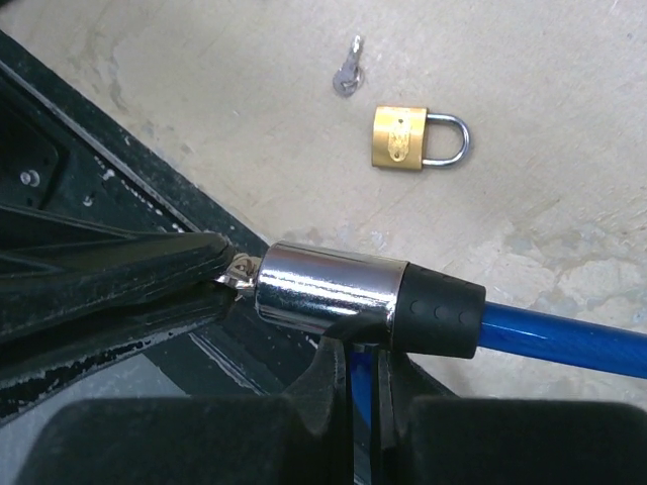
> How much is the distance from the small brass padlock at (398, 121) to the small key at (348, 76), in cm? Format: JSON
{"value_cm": 4.5}
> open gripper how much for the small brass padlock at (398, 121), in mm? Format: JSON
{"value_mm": 35}
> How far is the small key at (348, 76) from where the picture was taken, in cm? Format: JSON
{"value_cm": 26.9}
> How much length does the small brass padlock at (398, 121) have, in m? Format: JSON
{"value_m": 0.057}
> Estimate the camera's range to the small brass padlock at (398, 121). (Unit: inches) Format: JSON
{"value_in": 10.1}
